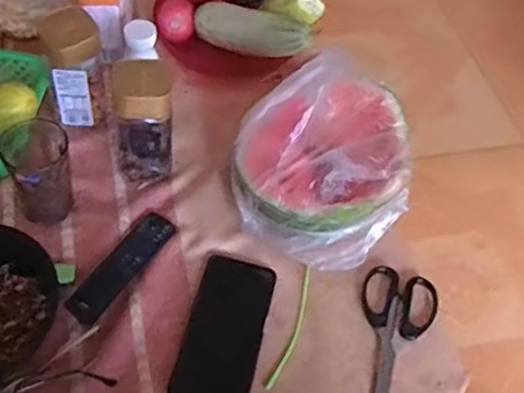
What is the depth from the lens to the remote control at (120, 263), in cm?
68.9
